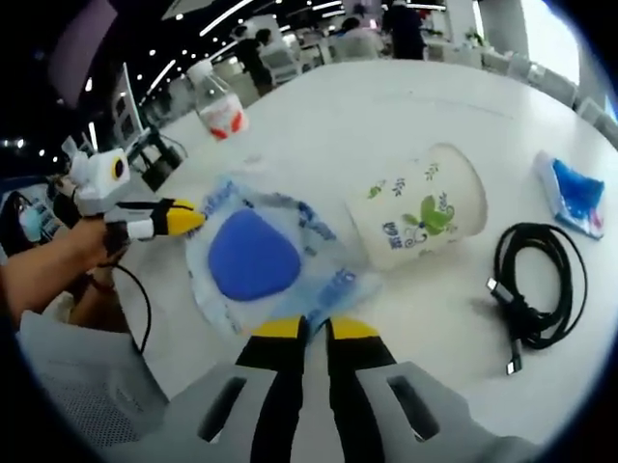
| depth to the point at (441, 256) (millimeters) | 131 |
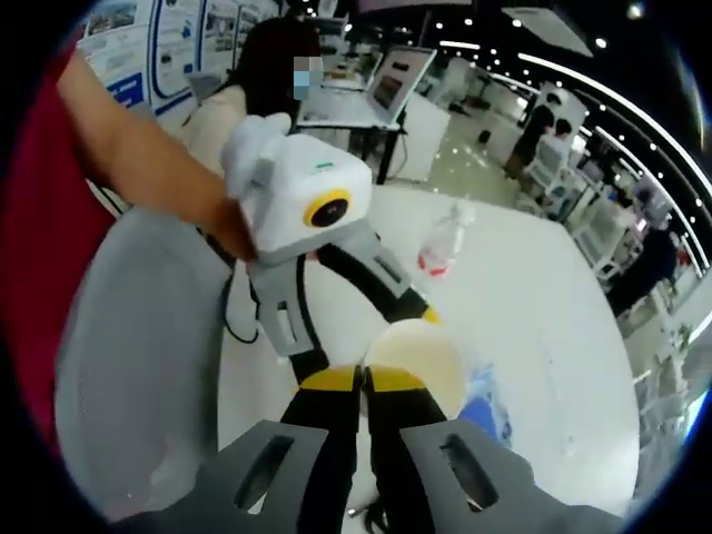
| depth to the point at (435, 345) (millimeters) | 143 |
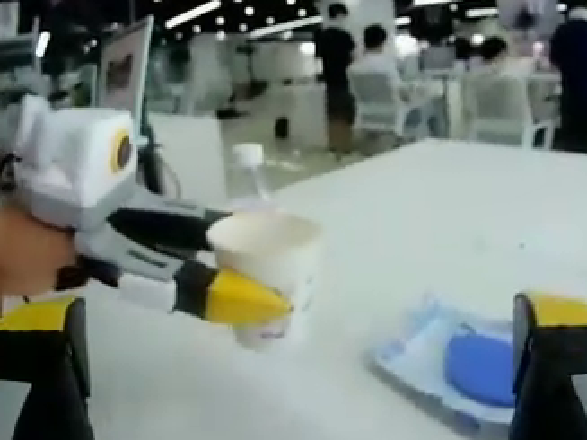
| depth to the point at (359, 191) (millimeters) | 761 |
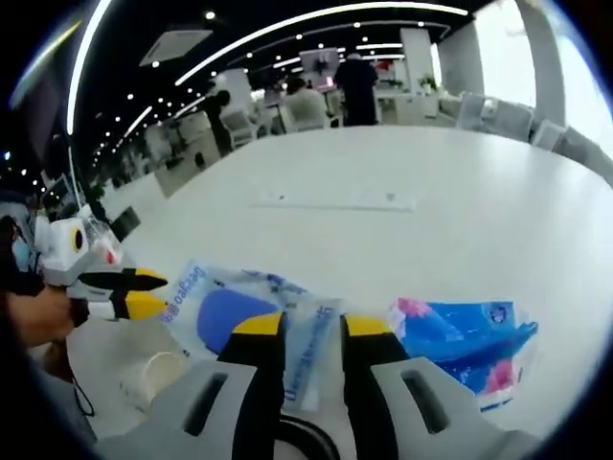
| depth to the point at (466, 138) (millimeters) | 506 |
